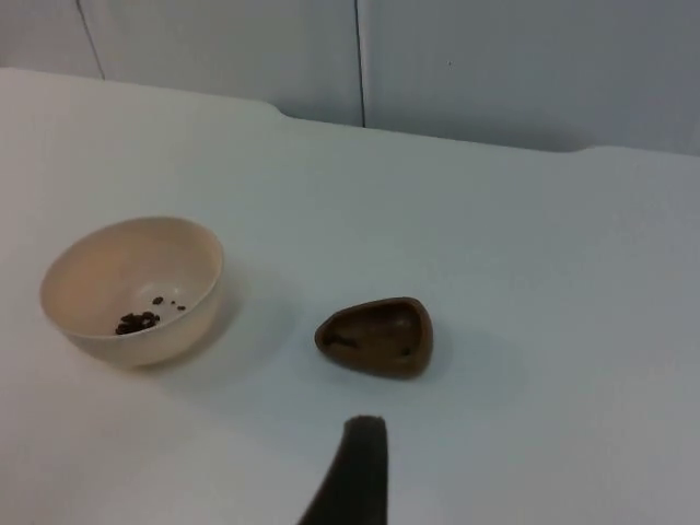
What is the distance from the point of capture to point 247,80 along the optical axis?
86.6 centimetres

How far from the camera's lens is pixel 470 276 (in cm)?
60.2

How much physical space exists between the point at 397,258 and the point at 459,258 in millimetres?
58

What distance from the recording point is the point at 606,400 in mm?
491

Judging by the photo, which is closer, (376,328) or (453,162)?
(376,328)

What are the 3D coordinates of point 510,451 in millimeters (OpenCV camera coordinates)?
(112, 118, 466)

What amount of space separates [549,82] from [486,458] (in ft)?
1.458

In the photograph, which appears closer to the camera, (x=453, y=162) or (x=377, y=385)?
(x=377, y=385)

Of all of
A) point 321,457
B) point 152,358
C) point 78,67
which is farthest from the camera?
point 78,67

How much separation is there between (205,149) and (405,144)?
240 mm

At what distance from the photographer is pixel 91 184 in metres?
0.766

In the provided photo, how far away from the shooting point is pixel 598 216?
652 millimetres

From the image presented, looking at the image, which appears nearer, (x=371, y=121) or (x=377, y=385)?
(x=377, y=385)

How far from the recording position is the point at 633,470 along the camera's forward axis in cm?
44.8

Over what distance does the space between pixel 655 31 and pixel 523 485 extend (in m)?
0.465

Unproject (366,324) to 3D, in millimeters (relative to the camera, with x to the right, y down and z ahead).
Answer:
(15, 35, 549)

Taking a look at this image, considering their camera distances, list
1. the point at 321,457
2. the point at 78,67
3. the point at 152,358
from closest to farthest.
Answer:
the point at 321,457 → the point at 152,358 → the point at 78,67

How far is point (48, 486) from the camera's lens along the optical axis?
47.5cm

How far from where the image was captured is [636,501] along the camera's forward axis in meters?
0.432

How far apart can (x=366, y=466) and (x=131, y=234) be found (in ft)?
1.752

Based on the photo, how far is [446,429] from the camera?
0.483 metres

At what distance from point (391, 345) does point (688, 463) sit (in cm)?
22.5

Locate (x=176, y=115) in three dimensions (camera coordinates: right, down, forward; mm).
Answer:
(-224, -217, 875)
